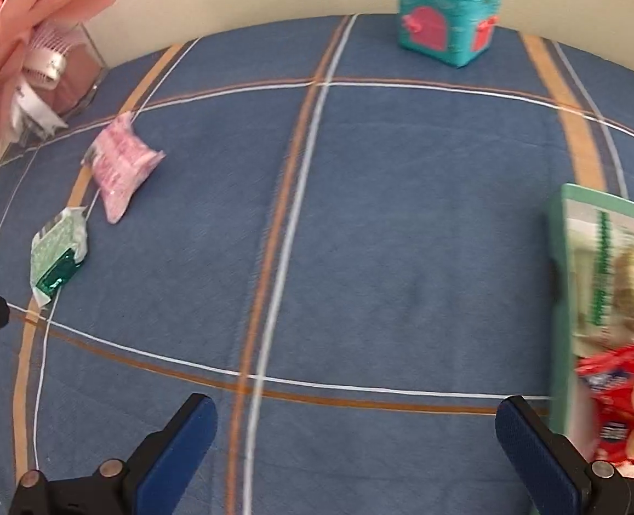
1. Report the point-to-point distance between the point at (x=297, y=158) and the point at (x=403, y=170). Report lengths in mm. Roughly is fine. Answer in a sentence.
The point at (x=297, y=158) and the point at (x=403, y=170) sit about 69mm from each other.
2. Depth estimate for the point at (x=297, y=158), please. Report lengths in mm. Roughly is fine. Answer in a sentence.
The range from the camera to the point at (x=297, y=158) is 218mm.
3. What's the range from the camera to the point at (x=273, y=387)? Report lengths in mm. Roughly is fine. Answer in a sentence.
Looking through the camera, the point at (x=273, y=387) is about 161mm away.
